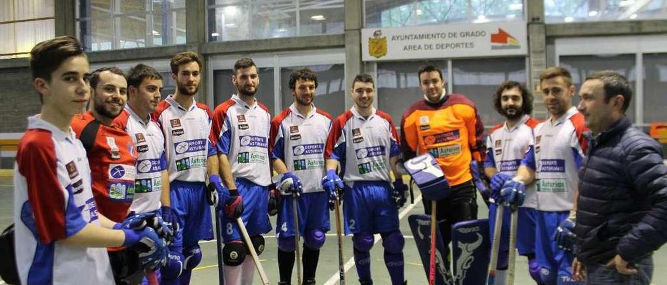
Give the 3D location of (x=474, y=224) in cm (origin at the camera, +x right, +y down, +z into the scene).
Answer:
(93, 54, 376)

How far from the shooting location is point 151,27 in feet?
48.0

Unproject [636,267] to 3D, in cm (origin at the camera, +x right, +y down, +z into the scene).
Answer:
(116, 48, 218)

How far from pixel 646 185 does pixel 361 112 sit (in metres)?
2.39

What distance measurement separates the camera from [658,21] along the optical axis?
11.0m

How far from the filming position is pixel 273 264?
525 cm

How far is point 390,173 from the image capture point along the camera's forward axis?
436cm

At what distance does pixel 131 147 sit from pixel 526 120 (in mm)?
2661

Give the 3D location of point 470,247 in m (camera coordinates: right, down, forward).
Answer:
(0.91, 0.70, 3.78)

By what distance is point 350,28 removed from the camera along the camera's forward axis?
12477mm

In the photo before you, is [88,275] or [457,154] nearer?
[88,275]

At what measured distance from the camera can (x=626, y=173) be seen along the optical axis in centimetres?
218

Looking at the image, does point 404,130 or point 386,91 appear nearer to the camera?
point 404,130

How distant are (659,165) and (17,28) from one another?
59.4 ft

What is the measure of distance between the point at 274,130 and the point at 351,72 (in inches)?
324

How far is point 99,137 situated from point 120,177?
8.3 inches

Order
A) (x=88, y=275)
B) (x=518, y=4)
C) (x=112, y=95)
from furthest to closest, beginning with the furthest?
(x=518, y=4) → (x=112, y=95) → (x=88, y=275)

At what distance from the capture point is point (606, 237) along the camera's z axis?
2.23 meters

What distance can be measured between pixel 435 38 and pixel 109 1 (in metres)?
9.01

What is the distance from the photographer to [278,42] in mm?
12977

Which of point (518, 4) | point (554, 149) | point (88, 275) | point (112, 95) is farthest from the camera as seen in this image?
point (518, 4)

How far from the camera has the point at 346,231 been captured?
13.8 feet

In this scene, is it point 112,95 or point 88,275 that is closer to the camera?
point 88,275
